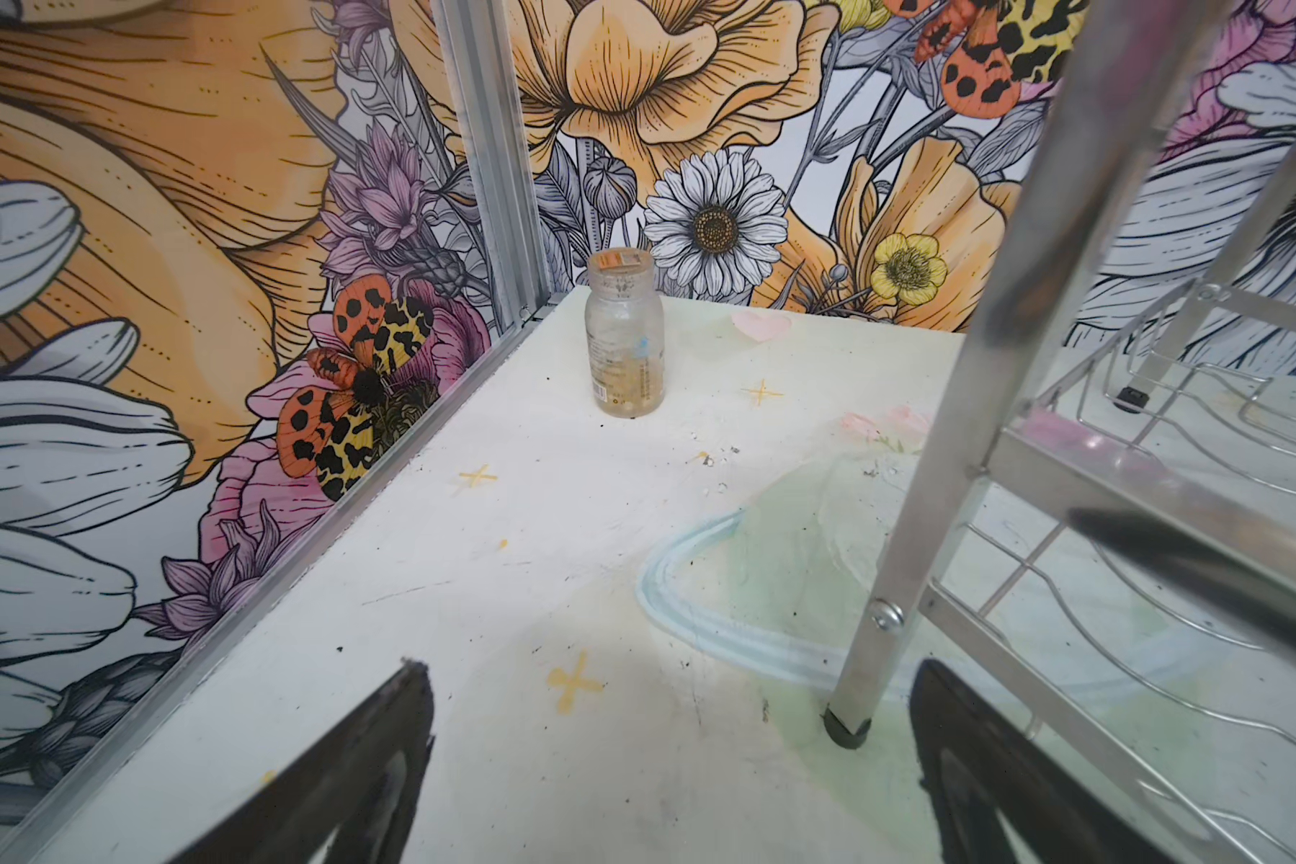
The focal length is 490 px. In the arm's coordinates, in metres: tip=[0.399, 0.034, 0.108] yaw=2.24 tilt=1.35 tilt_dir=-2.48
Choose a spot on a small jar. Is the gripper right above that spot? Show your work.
Small jar: pixel (622, 307)
Spot straight below the gripper: (680, 835)
Error right in the image: about -0.028 m
Error up in the image: about 0.200 m
Image right, in the arm's axes = (cos(yaw), sin(yaw)) = (cos(2.24), sin(2.24)) = (-0.620, 0.784)
Image up, in the arm's axes = (-sin(yaw), cos(yaw)) = (-0.784, -0.620)
Move = error right * image right + error up * image up = -0.028 * (-0.620, 0.784) + 0.200 * (-0.784, -0.620) = (-0.139, -0.146) m
Goal = tip + move = (0.399, 0.034) + (-0.139, -0.146) = (0.260, -0.112) m
Length of the move = sqrt((-0.139)^2 + (-0.146)^2) = 0.202 m
Lined up (within 0.02 m)? 0.202 >= 0.02, so no
